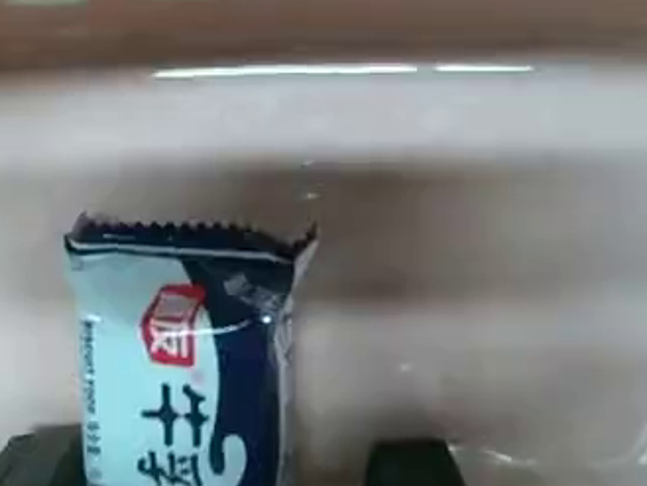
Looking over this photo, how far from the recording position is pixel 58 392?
6.40 inches

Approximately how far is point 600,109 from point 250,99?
0.225 feet

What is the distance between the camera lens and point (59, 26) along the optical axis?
143 mm

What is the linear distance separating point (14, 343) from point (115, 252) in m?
0.037

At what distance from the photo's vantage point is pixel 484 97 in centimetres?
15.0

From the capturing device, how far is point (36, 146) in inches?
6.06

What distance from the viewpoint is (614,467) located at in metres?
0.163

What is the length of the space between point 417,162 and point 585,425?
0.065m

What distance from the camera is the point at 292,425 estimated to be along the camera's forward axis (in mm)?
159

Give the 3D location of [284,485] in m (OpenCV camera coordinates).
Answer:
(-0.008, 0.048, 0.152)

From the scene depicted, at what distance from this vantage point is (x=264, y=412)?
0.469 feet

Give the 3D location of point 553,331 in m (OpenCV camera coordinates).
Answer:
(0.047, 0.018, 0.158)

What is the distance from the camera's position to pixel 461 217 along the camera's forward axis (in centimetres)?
15.5

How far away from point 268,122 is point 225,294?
0.036 m

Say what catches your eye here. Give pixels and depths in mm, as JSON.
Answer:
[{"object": "white packet", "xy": [189, 414], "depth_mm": 141}]
